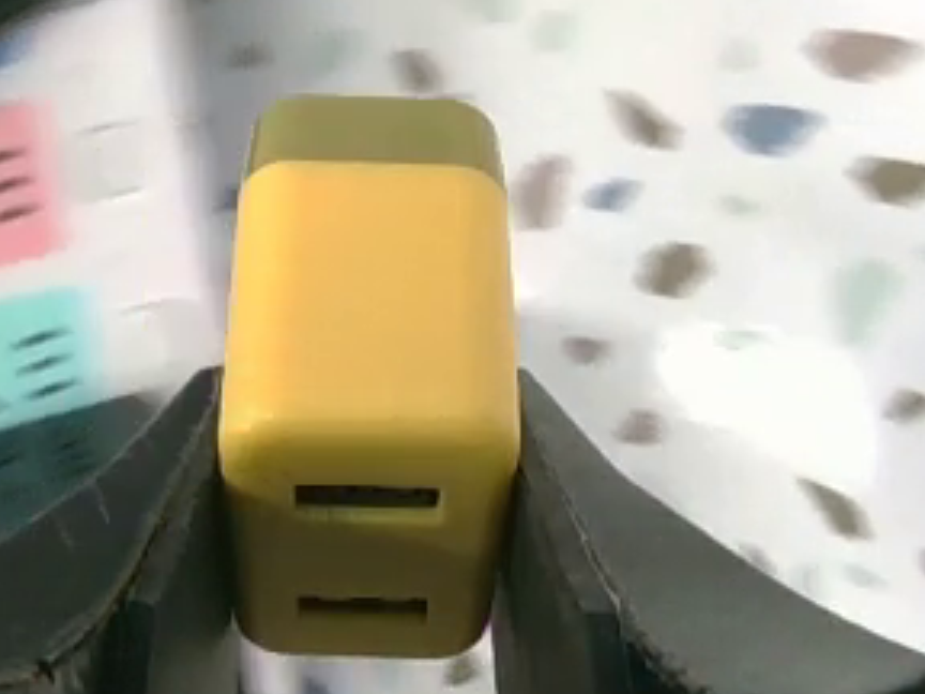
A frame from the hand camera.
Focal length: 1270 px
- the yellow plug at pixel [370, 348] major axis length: 2 inches
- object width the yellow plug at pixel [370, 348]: 1 inch
